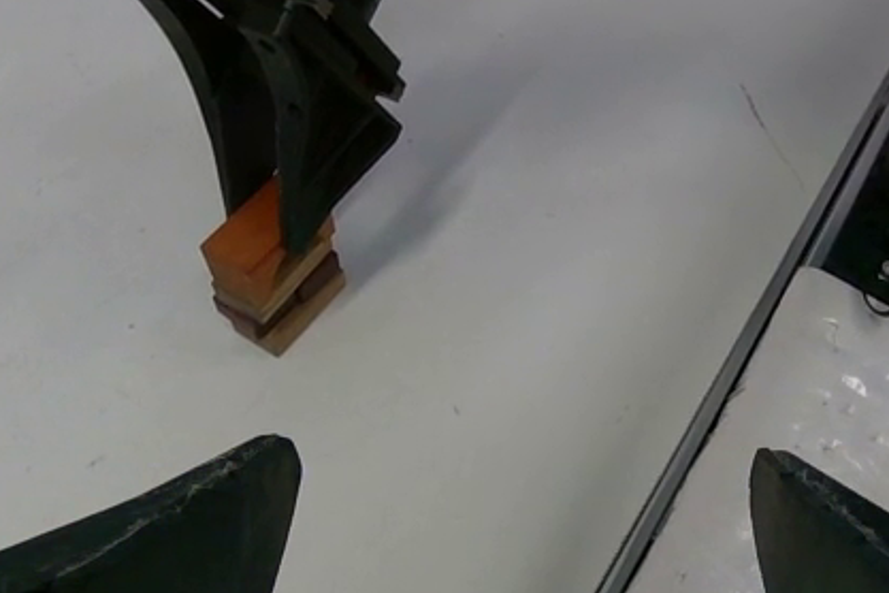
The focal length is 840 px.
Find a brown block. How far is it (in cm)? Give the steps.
Position in the image: (250, 265)
Edge pixels: (232, 214), (299, 281)
Size in pixels = √((299 - 232)² + (281 - 214)²) = 95 px
Real size ≈ 4.5 cm
Depth = focal length · real size / size in pixels = 840 · 4.5 / 95 = 39.8 cm
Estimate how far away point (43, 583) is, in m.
0.081
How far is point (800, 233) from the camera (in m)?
0.539
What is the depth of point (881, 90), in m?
0.609
